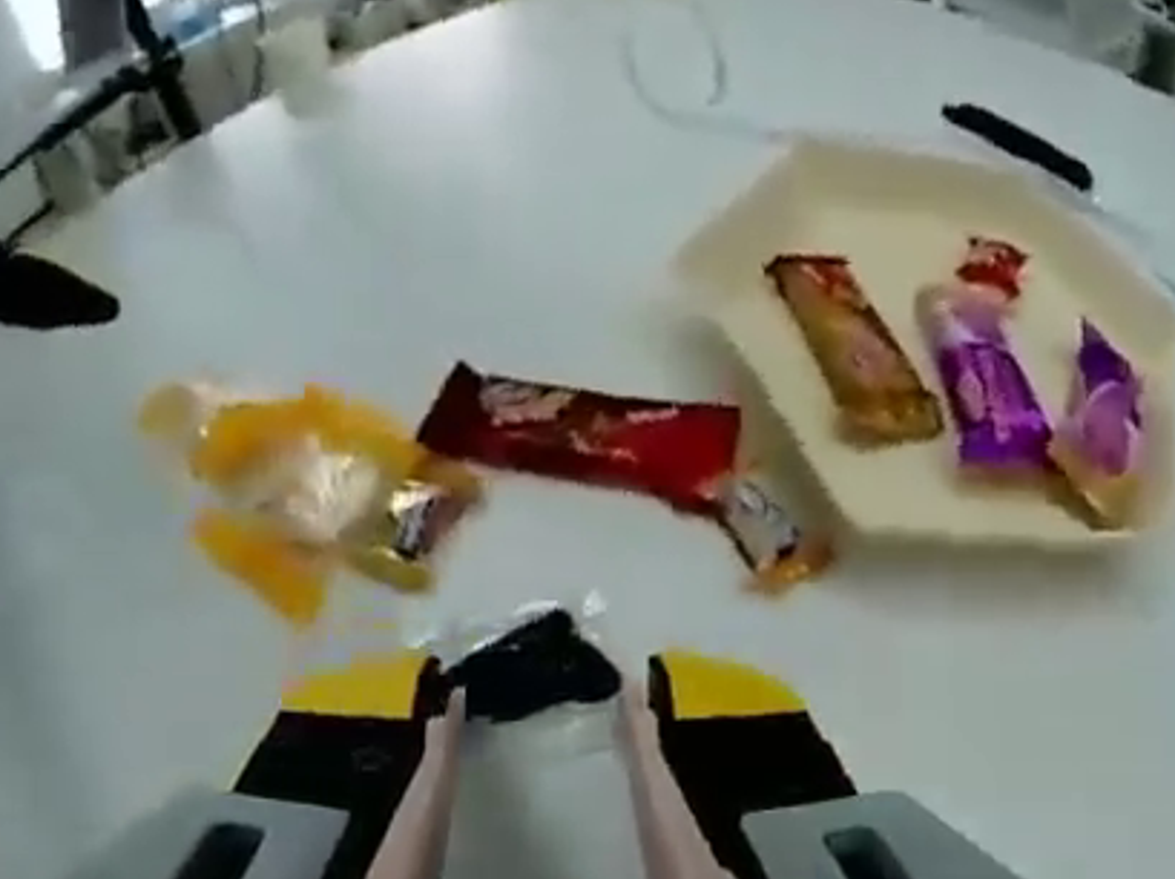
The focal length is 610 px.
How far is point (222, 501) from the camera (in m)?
0.19
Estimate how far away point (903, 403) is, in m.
0.16
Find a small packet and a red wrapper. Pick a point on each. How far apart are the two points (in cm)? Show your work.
Small packet: pixel (874, 389), depth ≈ 16.6 cm
Red wrapper: pixel (670, 452), depth ≈ 17.2 cm
Offset across the image ≈ 6.6 cm
Depth offset = 17.2 - 16.6 = 0.6 cm
Total distance = sqrt(offset across the image^2 + depth offset^2) = sqrt(6.6^2 + 0.6^2) = 6.6 cm
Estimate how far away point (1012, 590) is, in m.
0.13
